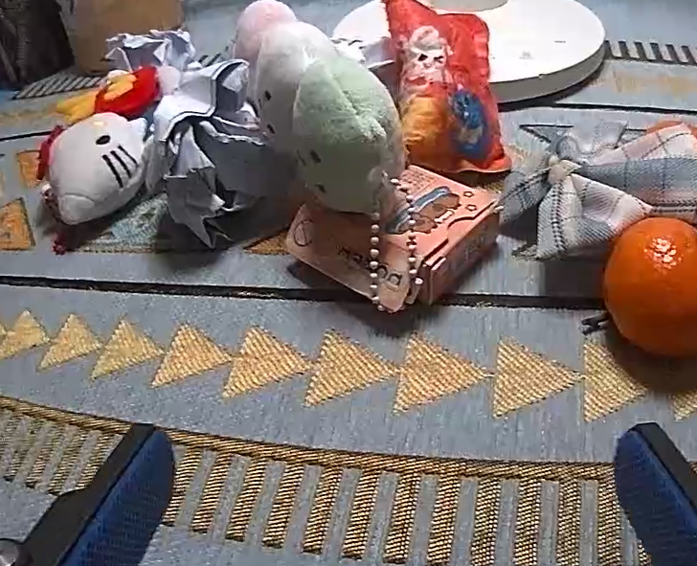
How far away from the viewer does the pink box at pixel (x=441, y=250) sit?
about 7.1 in
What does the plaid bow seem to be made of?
Fabric
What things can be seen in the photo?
Plush toys, crumpled paper, a pink box, a red pouch-like item, a plaid bow, an orange fruit and a white round base
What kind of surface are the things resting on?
They are on a grey-blue woven cloth or mat with gold patterns, including a row of triangles.
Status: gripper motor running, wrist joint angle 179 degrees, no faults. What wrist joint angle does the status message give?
179 degrees
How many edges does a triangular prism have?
Nine
